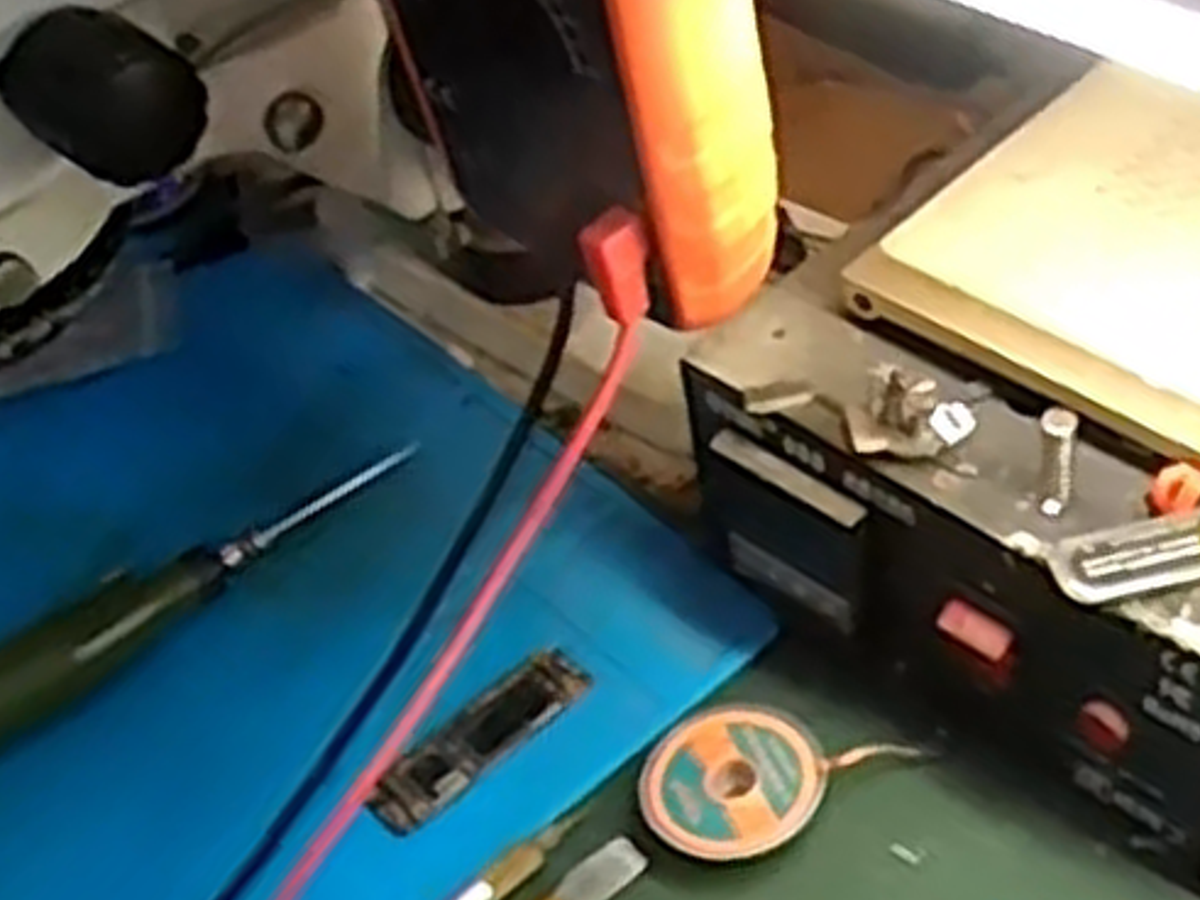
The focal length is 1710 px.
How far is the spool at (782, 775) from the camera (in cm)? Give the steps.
Endpoints: (638, 811), (926, 753)
Actual size: about 7.5 cm
Apparent size = sqrt((926 - 638)^2 + (811 - 753)^2) = 294 px
Distance from the camera = focal length * actual size / apparent size = 1710 * 7.5 / 294 = 43.6 cm
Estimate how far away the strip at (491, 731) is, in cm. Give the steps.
Endpoints: (379, 821), (571, 661)
Actual size: about 6.7 cm
Apparent size = sqrt((571 - 379)^2 + (821 - 661)^2) = 250 px
Distance from the camera = focal length * actual size / apparent size = 1710 * 6.7 / 250 = 45.8 cm
